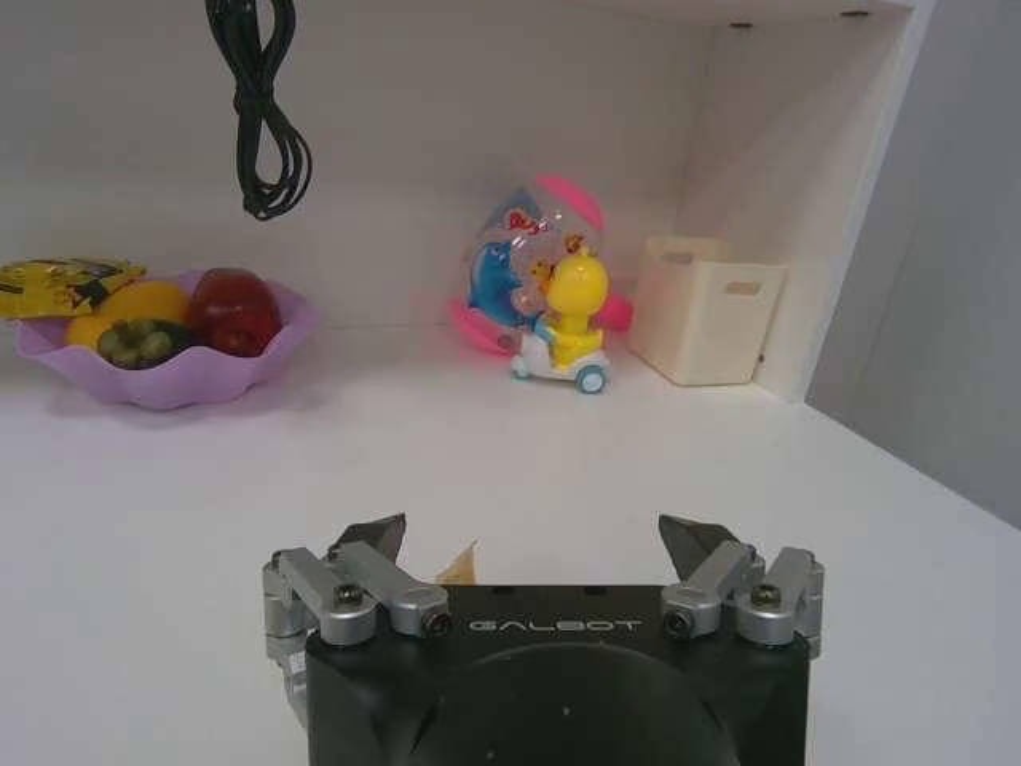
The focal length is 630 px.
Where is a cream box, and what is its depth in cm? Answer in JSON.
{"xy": [709, 308], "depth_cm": 56.4}
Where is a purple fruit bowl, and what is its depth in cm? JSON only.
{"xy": [161, 343], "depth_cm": 43.6}
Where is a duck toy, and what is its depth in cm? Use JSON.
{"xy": [578, 292], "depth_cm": 52.9}
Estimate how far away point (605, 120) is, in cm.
65.7
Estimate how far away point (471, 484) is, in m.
0.412
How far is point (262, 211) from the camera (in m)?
0.388
